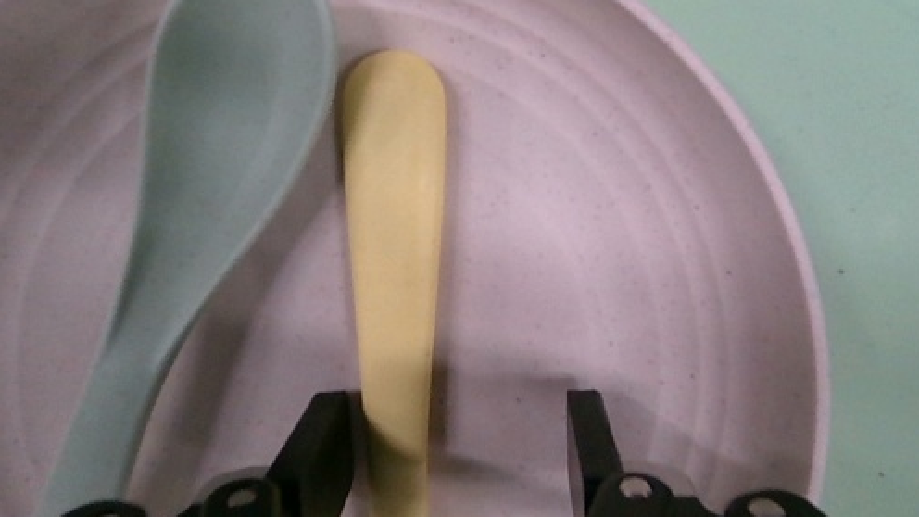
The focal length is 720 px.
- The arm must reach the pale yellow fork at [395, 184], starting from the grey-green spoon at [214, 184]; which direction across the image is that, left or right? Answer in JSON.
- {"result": "right"}
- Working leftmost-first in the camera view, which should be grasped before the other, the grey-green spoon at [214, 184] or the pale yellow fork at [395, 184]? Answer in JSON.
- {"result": "the grey-green spoon"}
